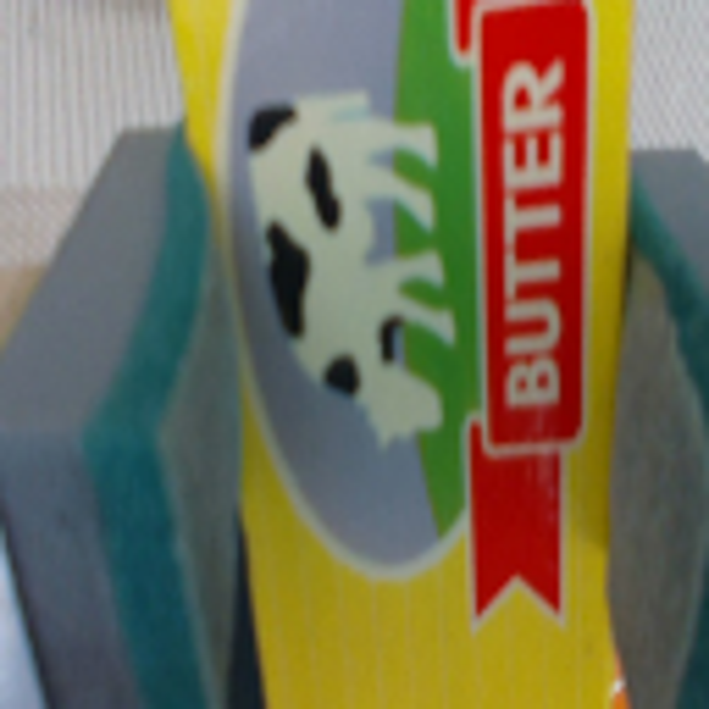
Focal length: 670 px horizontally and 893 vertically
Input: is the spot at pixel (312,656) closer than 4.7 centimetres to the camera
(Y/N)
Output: N.
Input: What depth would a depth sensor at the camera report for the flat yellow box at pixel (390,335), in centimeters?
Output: 7.5
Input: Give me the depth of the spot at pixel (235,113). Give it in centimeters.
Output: 6.9
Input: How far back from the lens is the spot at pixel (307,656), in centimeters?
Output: 8.7
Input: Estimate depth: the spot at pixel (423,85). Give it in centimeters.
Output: 6.8
